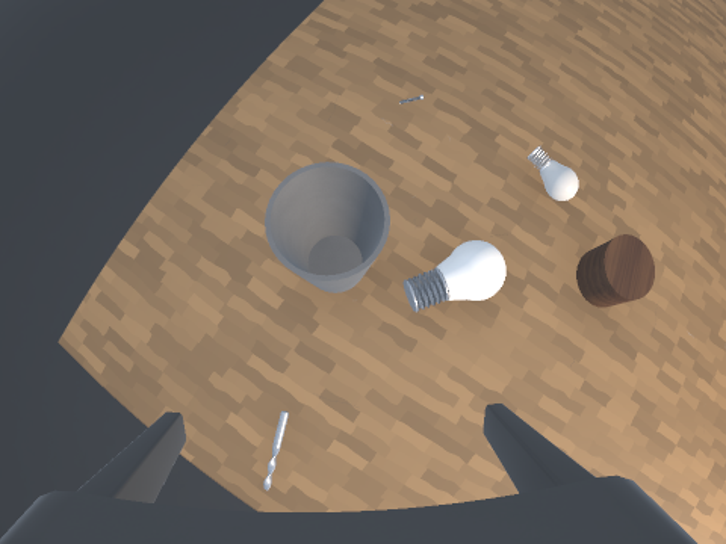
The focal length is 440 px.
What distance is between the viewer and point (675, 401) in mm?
321

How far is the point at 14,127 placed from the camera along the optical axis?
1243mm

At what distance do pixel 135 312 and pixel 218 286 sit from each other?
0.255 feet

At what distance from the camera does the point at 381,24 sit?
1.278 ft

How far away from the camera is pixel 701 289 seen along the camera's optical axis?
0.342 metres

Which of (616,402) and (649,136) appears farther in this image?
(649,136)

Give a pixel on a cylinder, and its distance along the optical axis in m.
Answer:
[616, 272], 0.294 m

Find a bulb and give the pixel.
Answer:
(459, 277)

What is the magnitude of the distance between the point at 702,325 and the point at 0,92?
2.241m

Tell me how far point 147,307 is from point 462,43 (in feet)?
1.261

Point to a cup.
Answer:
(327, 224)

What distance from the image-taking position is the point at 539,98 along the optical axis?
376 millimetres

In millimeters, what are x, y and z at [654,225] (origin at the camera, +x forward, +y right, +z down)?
(353, 280, -44)

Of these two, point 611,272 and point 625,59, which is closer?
point 611,272

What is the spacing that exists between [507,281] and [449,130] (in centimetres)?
14.0

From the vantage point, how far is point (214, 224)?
0.344 meters

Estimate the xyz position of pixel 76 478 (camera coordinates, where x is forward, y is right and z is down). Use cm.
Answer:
(101.0, -85.6, 62.9)

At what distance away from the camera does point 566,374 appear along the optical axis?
325mm

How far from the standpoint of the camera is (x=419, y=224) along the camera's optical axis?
0.347 metres
